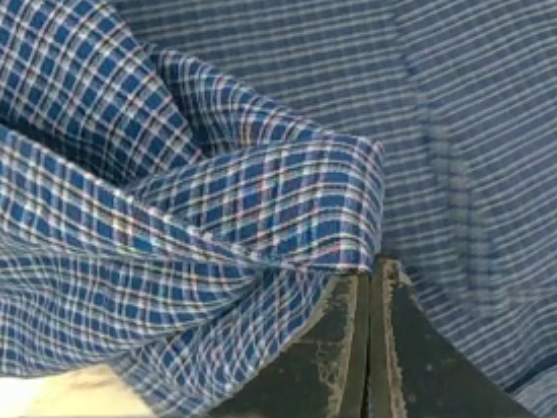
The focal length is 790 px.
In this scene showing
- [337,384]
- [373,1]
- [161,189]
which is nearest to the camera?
[337,384]

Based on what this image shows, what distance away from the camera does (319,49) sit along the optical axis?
34.0 centimetres

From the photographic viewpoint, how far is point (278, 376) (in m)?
0.094

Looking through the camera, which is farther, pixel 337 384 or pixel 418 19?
pixel 418 19

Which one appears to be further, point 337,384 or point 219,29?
point 219,29

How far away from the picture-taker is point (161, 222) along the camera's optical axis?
189 millimetres

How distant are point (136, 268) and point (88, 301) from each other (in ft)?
0.094

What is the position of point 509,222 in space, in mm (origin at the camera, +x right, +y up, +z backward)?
(106, -6, -355)

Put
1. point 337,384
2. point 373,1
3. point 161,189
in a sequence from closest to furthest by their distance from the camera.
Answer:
point 337,384, point 161,189, point 373,1

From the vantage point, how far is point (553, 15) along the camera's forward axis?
1.128 feet

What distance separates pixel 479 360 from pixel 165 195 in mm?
211

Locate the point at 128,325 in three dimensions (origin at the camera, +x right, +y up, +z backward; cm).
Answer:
(-4.0, -3.2, -22.6)

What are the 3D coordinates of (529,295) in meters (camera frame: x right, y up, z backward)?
(0.117, -0.040, -0.359)

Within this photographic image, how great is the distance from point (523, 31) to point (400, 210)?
9.8 centimetres

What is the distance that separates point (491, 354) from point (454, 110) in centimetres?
11.4

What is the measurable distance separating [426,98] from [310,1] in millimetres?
66

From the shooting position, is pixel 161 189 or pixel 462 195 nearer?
pixel 161 189

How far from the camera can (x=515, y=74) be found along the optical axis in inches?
13.62

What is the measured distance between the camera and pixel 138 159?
22.4 centimetres

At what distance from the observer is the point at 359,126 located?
0.345m

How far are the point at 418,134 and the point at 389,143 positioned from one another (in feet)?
0.044

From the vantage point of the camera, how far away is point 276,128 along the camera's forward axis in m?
0.209

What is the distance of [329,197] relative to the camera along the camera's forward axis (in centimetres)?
18.0
